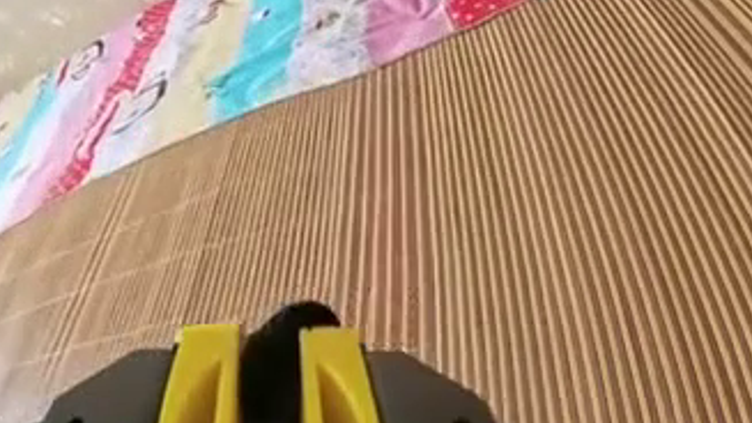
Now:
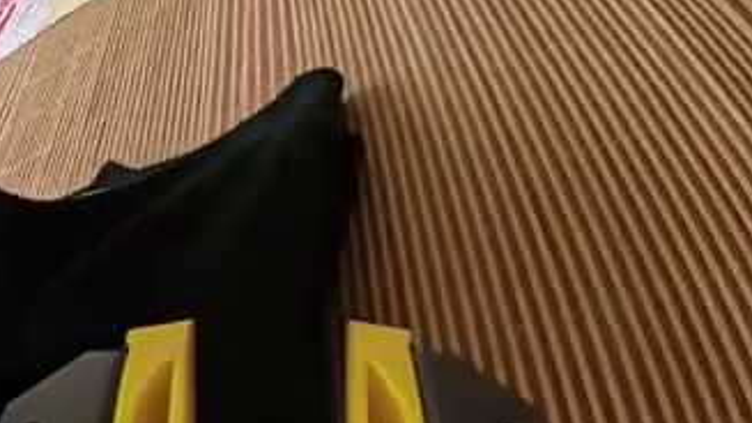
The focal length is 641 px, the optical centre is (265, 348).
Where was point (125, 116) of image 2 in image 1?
[237, 295]
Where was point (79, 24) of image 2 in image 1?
[188, 158]
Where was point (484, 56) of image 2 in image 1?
[669, 350]
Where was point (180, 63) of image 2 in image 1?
[311, 248]
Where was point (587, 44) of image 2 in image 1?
out of view
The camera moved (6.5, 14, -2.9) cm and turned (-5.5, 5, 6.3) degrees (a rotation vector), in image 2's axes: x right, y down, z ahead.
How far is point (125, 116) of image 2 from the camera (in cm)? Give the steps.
Match in image 1: (237, 295)
Lens distortion: too large to triangulate
Depth by eye ≈ 62.9 cm
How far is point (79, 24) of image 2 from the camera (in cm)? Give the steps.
Match in image 1: (188, 158)
Lens distortion: too large to triangulate
Depth by eye ≈ 86.3 cm
